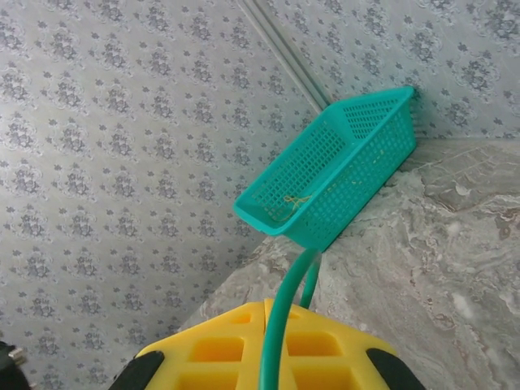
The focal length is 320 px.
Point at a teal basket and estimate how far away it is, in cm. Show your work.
Position in the image: (313, 206)
Opposite edges: (270, 234), (413, 89)
Apparent span = √((413 − 270)² + (234 − 89)²) = 204 px
Physical span ≈ 33.3 cm
Depth = focal length × physical span / apparent span = 320 × 33.3 / 204 = 52.2 cm
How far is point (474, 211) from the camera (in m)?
0.401
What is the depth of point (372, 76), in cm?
59.9
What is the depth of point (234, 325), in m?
0.074
